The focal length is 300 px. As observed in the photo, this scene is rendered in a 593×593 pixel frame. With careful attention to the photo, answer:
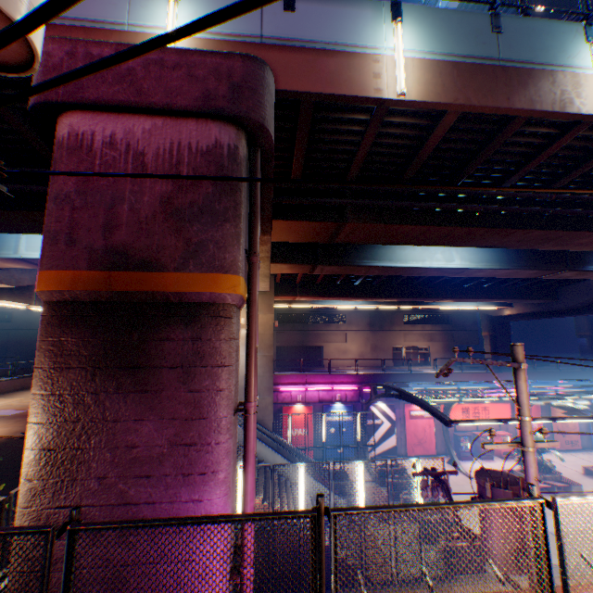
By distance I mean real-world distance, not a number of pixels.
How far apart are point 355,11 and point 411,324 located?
155 ft

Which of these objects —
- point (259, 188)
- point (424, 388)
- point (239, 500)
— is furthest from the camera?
point (424, 388)

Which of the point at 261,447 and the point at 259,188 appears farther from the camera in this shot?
the point at 261,447

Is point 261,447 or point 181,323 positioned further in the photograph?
point 261,447

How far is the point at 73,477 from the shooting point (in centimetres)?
434

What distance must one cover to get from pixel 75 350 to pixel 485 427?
32.1 m

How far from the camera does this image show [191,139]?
523 cm

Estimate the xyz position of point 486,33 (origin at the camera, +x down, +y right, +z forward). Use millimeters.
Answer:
(-6305, 4571, 7117)

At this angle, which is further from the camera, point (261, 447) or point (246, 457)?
point (261, 447)

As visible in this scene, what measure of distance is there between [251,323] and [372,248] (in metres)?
11.6

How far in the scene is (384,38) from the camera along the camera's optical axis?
681cm

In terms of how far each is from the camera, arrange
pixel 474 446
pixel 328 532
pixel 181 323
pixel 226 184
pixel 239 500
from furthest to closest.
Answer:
pixel 474 446 → pixel 328 532 → pixel 239 500 → pixel 226 184 → pixel 181 323

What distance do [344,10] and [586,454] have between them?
37.6m

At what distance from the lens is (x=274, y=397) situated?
25.3 metres

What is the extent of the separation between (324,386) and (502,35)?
2347 centimetres

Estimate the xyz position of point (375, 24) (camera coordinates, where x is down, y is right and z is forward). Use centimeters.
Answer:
(-628, 183, 685)

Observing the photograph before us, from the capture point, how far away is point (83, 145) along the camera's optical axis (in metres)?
5.03

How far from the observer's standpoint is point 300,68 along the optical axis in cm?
652

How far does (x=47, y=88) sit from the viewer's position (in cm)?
160

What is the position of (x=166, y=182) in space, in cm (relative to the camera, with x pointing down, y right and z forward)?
(-196, -223, 507)

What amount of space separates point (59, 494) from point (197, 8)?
946 centimetres

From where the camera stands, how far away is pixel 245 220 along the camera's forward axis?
17.8ft

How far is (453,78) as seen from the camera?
271 inches
